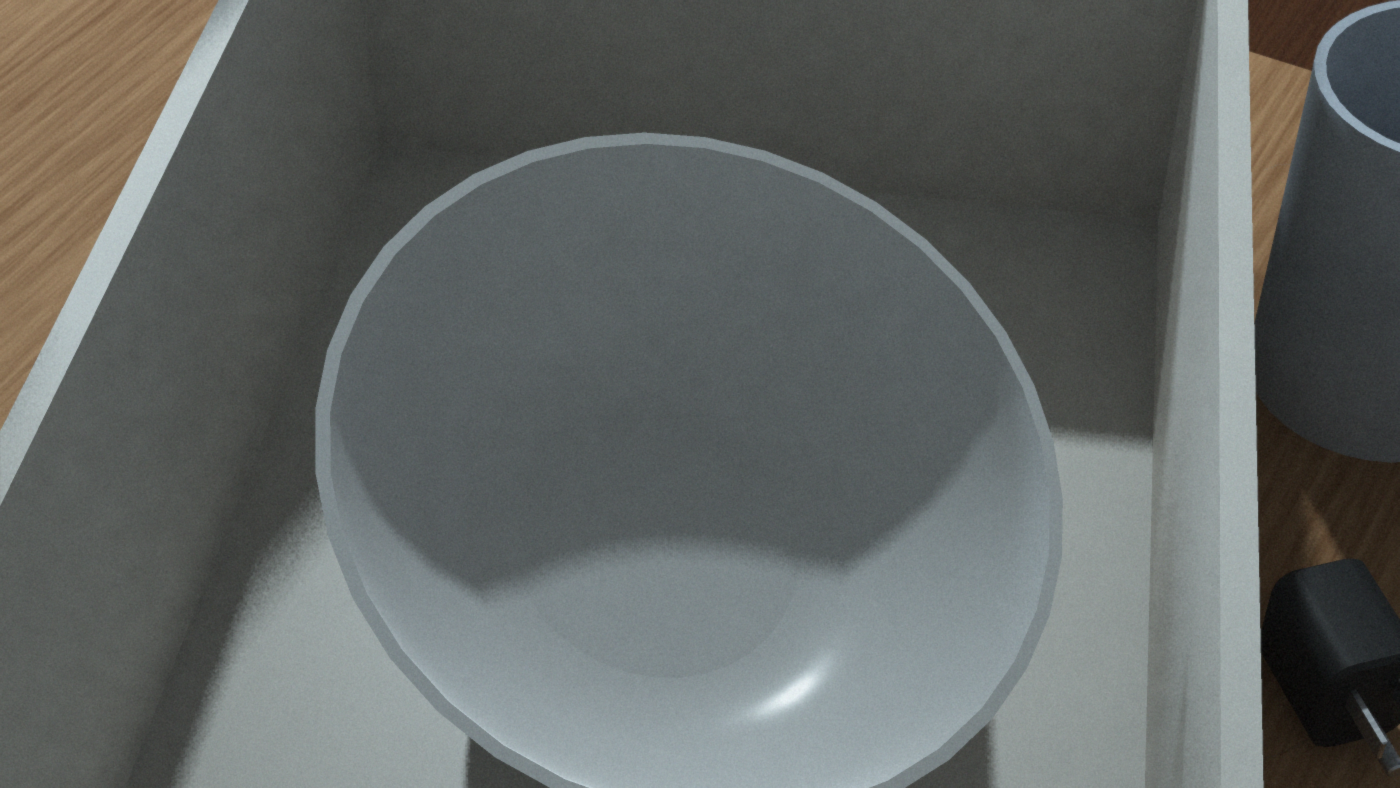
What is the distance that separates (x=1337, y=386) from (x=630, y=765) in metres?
0.252

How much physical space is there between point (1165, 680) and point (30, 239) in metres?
0.374

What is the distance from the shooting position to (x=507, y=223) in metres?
0.516

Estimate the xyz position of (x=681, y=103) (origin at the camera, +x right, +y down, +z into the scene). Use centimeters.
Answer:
(-0.6, -8.8, 70.7)

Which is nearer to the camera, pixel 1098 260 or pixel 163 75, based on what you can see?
pixel 1098 260

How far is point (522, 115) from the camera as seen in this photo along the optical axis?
0.720 m

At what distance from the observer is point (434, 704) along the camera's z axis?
17.59 inches

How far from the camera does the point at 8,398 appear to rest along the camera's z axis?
2.174 feet

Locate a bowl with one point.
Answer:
(687, 473)

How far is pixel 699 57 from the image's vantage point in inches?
27.31

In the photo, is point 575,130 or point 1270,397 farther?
point 575,130

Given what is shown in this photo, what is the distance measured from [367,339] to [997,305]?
0.824 feet

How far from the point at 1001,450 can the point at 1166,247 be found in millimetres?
174

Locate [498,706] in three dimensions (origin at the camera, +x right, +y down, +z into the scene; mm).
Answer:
(-41, 64, 478)

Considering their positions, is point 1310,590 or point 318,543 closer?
point 1310,590

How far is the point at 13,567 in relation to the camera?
48.2 centimetres

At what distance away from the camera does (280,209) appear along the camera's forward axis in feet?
2.101

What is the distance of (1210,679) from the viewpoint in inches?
17.94
